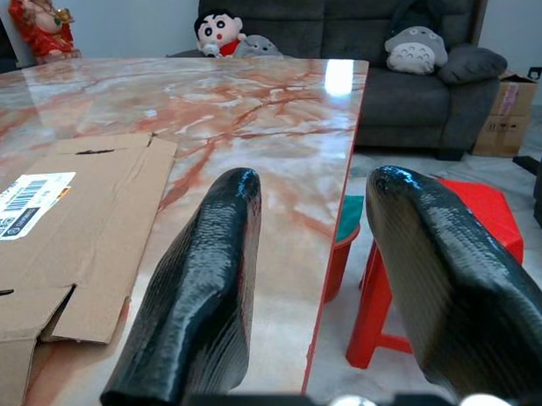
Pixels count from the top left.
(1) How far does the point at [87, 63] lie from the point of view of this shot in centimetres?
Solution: 87.7 centimeters
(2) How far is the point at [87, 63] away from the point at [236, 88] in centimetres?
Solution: 51.1 centimeters
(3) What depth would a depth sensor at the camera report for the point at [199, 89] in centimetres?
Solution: 59.5 centimeters
